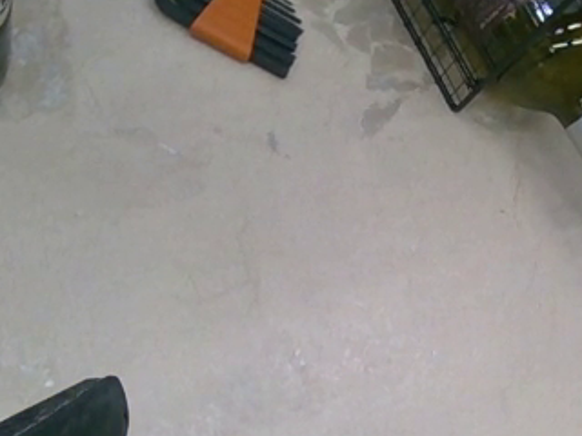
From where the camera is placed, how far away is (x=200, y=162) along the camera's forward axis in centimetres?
39.6

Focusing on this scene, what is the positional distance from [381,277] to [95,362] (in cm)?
14.6

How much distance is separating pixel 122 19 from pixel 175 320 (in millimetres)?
154

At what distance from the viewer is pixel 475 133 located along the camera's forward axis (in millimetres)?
455

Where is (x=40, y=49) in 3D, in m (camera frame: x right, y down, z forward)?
(-0.115, -0.078, 0.390)

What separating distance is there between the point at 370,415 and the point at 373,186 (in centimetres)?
12.2

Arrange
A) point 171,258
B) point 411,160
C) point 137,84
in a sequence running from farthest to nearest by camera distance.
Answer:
point 411,160 > point 137,84 > point 171,258

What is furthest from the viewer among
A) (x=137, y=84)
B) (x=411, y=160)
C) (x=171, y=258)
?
(x=411, y=160)

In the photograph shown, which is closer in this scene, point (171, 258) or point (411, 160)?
point (171, 258)

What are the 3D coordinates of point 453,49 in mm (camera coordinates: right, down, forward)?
(92, -94, 439)

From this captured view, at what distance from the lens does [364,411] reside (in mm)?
377

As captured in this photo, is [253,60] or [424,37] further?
[424,37]

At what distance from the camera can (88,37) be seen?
15.75 inches

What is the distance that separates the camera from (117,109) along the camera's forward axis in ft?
1.28

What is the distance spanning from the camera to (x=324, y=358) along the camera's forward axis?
381 mm

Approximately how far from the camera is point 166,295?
368 mm

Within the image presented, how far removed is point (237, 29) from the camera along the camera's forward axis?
41.6 cm

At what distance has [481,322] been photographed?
0.41m

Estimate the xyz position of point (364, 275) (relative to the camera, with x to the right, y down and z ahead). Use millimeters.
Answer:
(39, 30, 402)

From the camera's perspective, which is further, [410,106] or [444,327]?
[410,106]

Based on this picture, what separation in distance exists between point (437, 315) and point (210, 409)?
0.13 metres

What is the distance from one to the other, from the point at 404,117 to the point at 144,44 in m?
0.14
